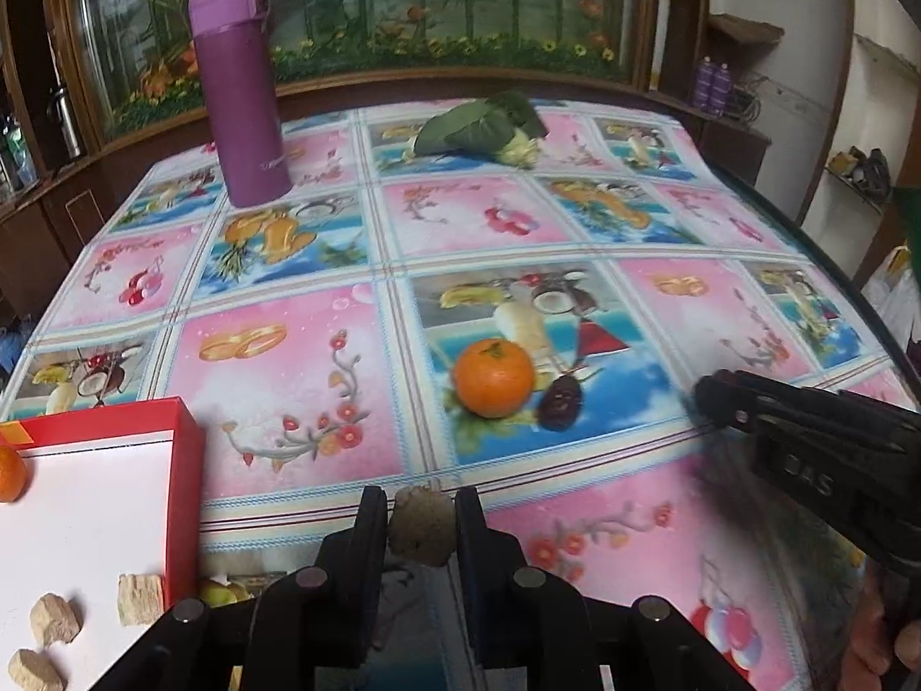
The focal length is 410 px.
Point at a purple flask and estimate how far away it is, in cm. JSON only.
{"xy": [240, 82], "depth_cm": 24.3}
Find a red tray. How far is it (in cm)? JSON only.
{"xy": [183, 474], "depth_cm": 14.5}
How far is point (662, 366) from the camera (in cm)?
20.0
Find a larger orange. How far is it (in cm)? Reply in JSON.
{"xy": [494, 377], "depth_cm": 16.5}
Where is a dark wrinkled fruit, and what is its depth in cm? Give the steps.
Location: (562, 400)
Edges: (542, 394), (580, 413)
Size in the image = √((580 - 542)² + (413 - 394)²) = 42 px
Real size ≈ 1.9 cm
Distance = focal length × real size / size in the image = 410 × 1.9 / 42 = 18.5 cm
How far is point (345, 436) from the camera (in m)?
0.181
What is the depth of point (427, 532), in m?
0.115
